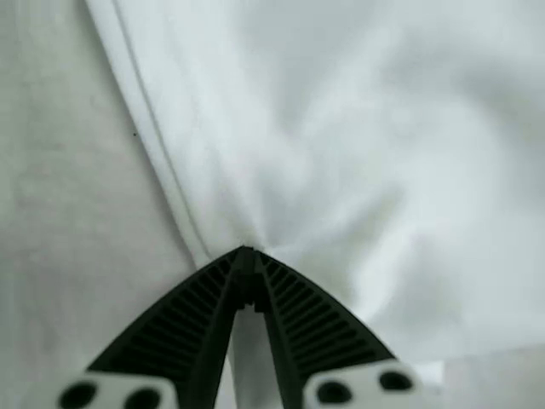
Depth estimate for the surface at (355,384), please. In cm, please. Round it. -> 7 centimetres from the camera.
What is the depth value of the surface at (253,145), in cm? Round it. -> It's roughly 12 centimetres from the lens.
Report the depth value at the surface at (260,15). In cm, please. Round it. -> 12 centimetres from the camera.
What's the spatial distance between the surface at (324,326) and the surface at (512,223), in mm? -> Approximately 77 millimetres.
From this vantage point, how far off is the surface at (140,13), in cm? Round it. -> About 11 centimetres.
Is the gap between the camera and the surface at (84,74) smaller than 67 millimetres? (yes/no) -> No
